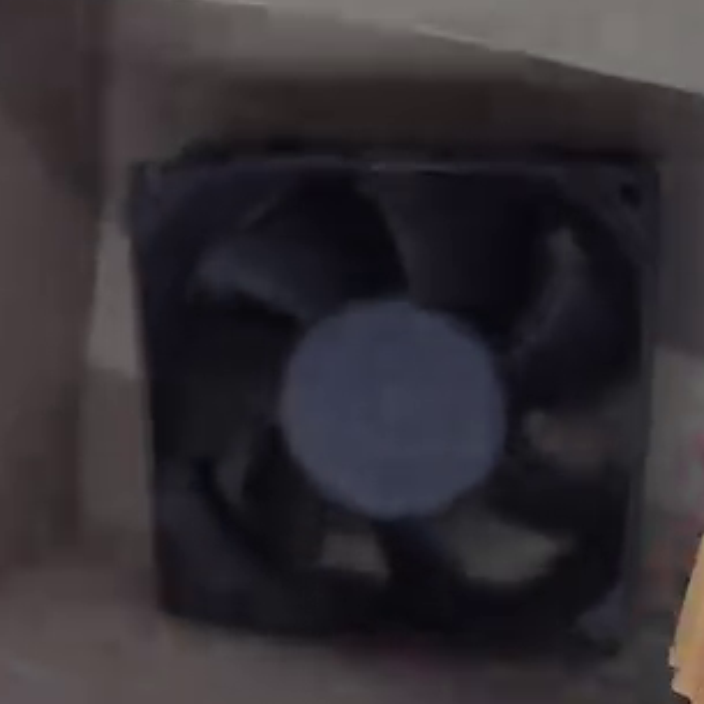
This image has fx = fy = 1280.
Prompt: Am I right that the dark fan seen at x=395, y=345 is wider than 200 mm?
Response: no

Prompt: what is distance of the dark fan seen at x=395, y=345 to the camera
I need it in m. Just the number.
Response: 0.21

